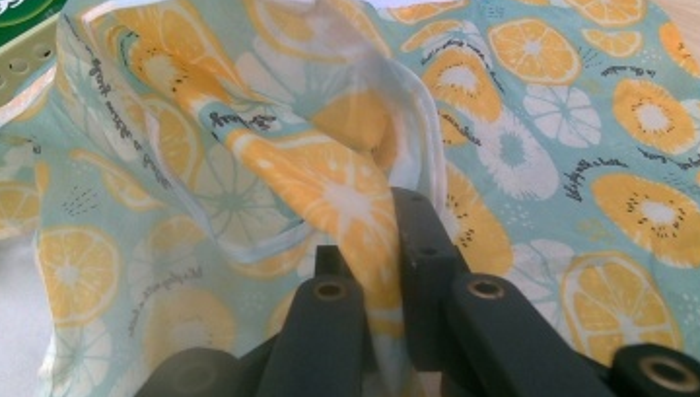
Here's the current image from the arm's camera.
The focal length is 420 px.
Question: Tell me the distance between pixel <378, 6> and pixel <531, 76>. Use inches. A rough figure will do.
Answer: 5 inches

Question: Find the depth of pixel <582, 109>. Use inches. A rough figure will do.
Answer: 9 inches

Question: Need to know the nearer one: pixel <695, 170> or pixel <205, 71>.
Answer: pixel <205, 71>

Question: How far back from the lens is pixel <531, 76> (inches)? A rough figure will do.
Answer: 10 inches

